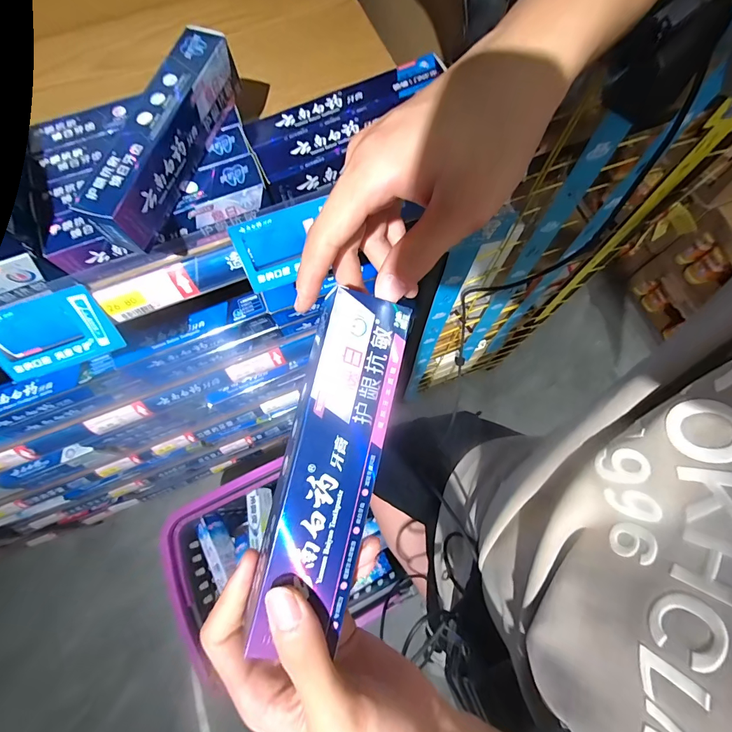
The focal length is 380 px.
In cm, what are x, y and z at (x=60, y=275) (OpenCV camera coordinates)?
(-26.8, -7.9, 33.0)

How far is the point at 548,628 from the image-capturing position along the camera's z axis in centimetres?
25.3

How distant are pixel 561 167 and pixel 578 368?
1.441 meters

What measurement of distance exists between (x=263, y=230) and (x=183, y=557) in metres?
0.921

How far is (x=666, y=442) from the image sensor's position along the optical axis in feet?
0.690

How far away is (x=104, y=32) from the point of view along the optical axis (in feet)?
1.444

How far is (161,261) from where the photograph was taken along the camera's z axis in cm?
35.6

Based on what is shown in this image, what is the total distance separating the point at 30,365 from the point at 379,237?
0.366 meters

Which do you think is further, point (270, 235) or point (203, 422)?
point (203, 422)

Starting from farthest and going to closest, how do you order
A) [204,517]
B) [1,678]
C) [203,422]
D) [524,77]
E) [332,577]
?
[1,678] → [204,517] → [203,422] → [332,577] → [524,77]

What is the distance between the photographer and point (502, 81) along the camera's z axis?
163 mm

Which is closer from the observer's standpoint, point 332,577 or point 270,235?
point 332,577

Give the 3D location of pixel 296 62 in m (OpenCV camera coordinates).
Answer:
(-0.081, -0.352, 0.438)

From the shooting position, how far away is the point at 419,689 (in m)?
0.216

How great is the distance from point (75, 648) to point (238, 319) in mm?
1593

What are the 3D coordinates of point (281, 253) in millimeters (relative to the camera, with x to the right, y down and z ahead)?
(-86, -116, 387)

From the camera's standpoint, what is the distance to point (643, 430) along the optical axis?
0.724 feet

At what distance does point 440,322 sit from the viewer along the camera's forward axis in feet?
2.354

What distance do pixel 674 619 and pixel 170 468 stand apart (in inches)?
46.23

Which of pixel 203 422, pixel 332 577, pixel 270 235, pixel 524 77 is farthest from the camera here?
pixel 203 422

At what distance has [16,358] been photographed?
0.364 meters

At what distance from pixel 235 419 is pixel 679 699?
84.7cm

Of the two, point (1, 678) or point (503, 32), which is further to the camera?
point (1, 678)
